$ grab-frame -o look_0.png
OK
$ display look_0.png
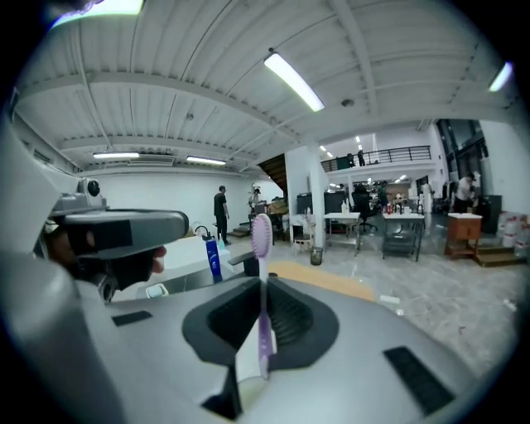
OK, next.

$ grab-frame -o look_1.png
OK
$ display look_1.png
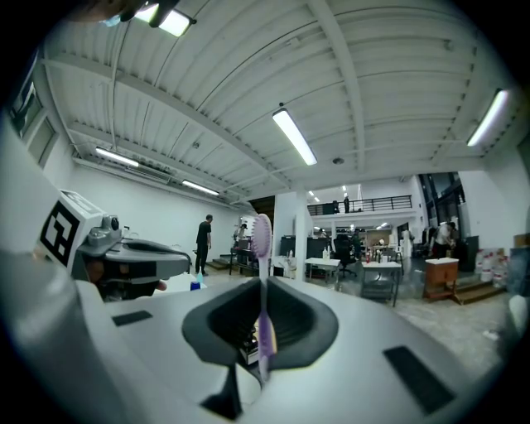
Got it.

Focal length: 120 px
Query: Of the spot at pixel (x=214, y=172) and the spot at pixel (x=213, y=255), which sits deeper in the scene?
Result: Between the spot at pixel (x=214, y=172) and the spot at pixel (x=213, y=255), the greater distance from the camera belongs to the spot at pixel (x=213, y=255).
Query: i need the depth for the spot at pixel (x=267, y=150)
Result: Measured from the camera, the spot at pixel (x=267, y=150) is 7.7 ft away.
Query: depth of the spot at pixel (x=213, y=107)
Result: Judging by eye, the spot at pixel (x=213, y=107) is 4.5 ft from the camera.
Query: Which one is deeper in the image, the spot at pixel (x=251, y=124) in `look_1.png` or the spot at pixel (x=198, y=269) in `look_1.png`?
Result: Of the spot at pixel (x=198, y=269) in `look_1.png` and the spot at pixel (x=251, y=124) in `look_1.png`, the one sitting further away is the spot at pixel (x=198, y=269) in `look_1.png`.
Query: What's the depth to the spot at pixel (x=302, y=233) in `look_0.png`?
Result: The spot at pixel (x=302, y=233) in `look_0.png` has a depth from the camera of 9.0 ft.
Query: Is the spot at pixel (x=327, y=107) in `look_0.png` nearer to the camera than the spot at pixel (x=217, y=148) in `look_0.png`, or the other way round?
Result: Of the spot at pixel (x=217, y=148) in `look_0.png` and the spot at pixel (x=327, y=107) in `look_0.png`, the lower depth value goes to the spot at pixel (x=327, y=107) in `look_0.png`.
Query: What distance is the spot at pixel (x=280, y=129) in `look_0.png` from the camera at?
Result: The spot at pixel (x=280, y=129) in `look_0.png` lies at roughly 7.9 ft from the camera.
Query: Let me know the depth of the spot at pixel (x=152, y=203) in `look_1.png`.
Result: The range from the camera to the spot at pixel (x=152, y=203) in `look_1.png` is 10.7 ft.
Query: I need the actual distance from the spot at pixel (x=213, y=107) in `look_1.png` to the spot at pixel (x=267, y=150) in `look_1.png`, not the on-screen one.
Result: The segment joining the spot at pixel (x=213, y=107) in `look_1.png` and the spot at pixel (x=267, y=150) in `look_1.png` has a length of 4.1 ft.
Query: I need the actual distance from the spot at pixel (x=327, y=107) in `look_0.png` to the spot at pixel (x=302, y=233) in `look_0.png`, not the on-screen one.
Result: Taking depth into account, the spot at pixel (x=327, y=107) in `look_0.png` and the spot at pixel (x=302, y=233) in `look_0.png` are 8.8 ft apart.
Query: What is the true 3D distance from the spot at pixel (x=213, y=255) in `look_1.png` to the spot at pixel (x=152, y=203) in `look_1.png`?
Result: As the crow flies, the spot at pixel (x=213, y=255) in `look_1.png` to the spot at pixel (x=152, y=203) in `look_1.png` is 10.0 ft.
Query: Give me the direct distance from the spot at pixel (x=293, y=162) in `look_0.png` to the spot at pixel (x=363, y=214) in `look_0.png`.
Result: As the crow flies, the spot at pixel (x=293, y=162) in `look_0.png` to the spot at pixel (x=363, y=214) in `look_0.png` is 8.1 ft.
